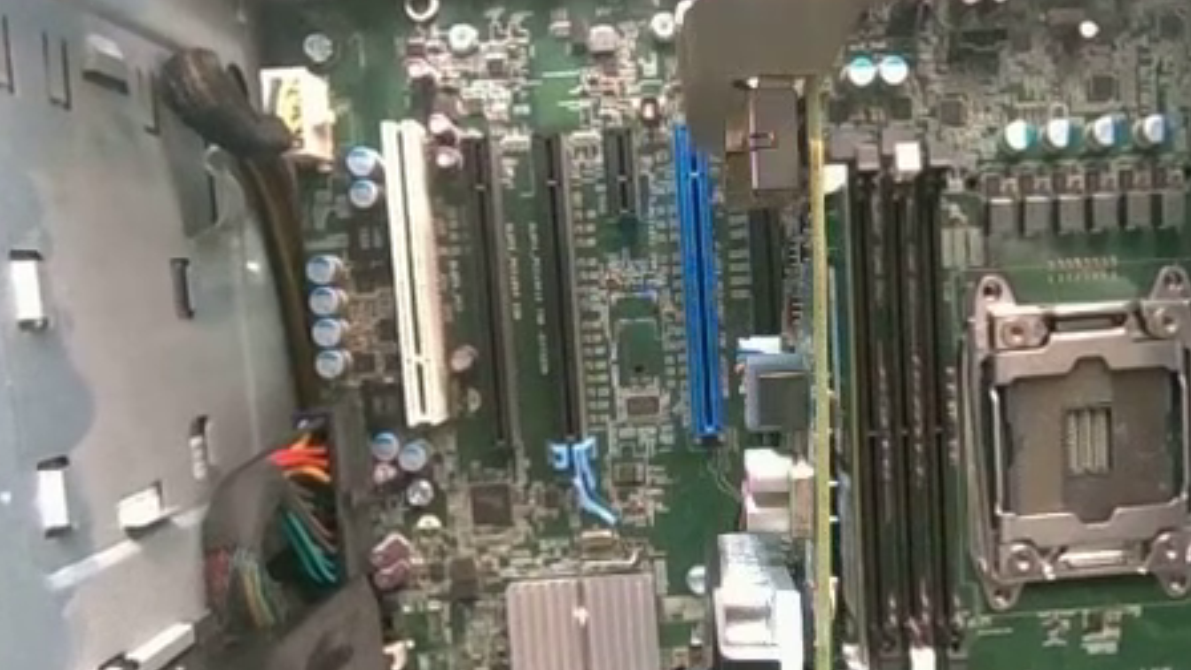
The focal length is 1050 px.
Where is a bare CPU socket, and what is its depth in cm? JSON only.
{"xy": [1085, 442], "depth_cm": 31.9}
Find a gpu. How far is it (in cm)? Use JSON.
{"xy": [766, 666], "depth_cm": 12.5}
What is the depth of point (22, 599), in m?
0.181
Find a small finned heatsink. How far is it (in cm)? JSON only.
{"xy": [578, 642], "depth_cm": 31.7}
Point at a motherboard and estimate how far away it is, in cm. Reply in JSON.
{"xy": [639, 362], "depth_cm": 31.4}
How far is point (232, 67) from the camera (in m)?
0.284
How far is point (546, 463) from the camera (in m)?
0.316
